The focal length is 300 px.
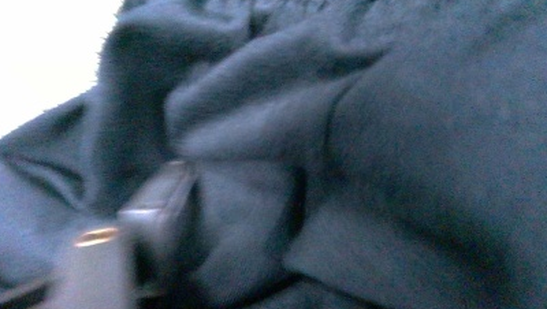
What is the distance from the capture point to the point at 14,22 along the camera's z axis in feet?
0.426

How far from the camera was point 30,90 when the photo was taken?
131mm

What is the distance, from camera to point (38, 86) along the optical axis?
0.131 metres

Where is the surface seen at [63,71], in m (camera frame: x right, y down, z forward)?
(-0.094, -0.037, 0.130)

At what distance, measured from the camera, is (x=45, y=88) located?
0.130 meters

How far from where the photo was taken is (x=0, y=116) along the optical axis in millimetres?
131

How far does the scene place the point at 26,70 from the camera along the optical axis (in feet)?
0.430

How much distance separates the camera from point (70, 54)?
129mm

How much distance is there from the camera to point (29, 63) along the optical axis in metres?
0.131

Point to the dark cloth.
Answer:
(390,160)
